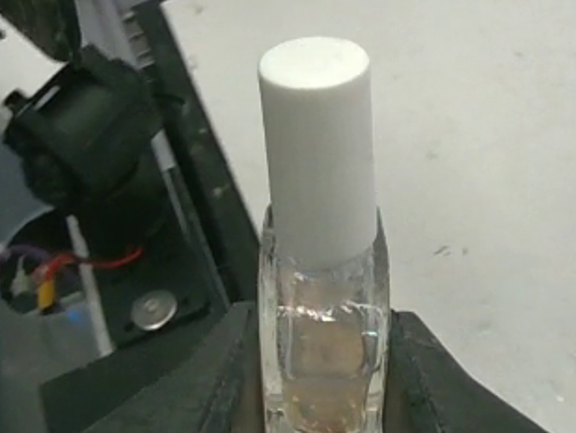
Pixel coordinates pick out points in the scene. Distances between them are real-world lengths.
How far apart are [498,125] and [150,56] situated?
31.4 centimetres

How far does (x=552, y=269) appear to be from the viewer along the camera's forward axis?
1.681 feet

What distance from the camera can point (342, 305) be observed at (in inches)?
4.80

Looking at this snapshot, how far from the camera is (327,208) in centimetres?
11.5

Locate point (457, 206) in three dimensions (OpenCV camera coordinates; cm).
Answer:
(11.8, -0.7, 55.6)

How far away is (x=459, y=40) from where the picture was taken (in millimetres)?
651

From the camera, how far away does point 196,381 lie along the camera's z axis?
0.103 m

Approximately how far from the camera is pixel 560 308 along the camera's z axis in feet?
1.628

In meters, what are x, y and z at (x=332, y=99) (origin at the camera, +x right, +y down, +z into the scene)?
(0.006, -0.015, 0.105)

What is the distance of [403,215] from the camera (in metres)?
0.562

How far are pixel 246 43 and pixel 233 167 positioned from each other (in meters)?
0.135

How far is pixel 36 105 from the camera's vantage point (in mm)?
476

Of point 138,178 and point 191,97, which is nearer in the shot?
point 138,178

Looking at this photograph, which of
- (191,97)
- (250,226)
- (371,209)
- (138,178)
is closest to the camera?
(371,209)

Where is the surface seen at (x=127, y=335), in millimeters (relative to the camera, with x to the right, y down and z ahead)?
(-105, 79, 545)

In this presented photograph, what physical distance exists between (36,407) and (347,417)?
1.475ft

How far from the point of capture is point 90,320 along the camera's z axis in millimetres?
564

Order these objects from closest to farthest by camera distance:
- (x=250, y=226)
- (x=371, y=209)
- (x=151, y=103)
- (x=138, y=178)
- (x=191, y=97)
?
1. (x=371, y=209)
2. (x=151, y=103)
3. (x=138, y=178)
4. (x=250, y=226)
5. (x=191, y=97)

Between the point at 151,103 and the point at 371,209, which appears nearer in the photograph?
the point at 371,209

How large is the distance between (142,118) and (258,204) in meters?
0.126

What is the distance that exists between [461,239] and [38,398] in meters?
0.298

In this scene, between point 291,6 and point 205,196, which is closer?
point 205,196
